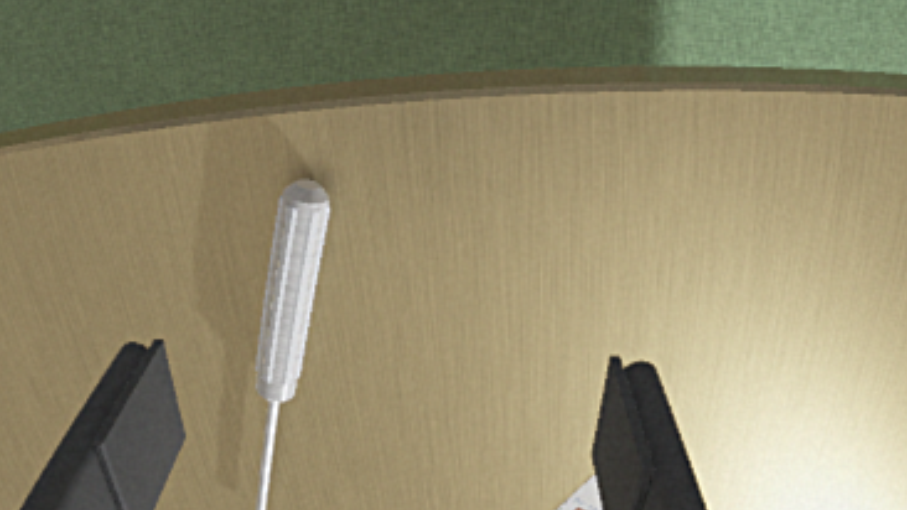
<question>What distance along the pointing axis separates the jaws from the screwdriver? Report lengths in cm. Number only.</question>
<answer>8.5</answer>
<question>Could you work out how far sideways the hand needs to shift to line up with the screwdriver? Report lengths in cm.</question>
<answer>left by 3.8</answer>
